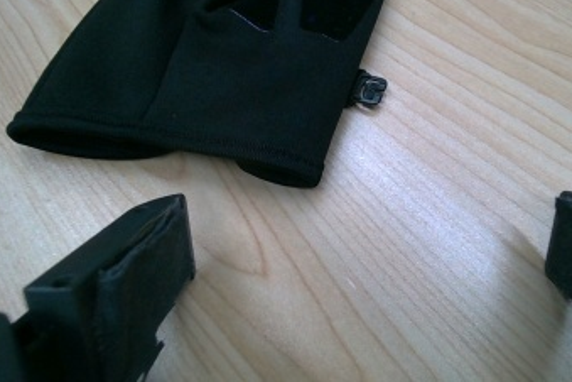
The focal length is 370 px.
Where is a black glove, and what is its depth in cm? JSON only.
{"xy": [205, 65], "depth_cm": 11.9}
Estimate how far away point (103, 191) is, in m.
0.10
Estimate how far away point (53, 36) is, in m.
0.13
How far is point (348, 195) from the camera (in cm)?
10.7
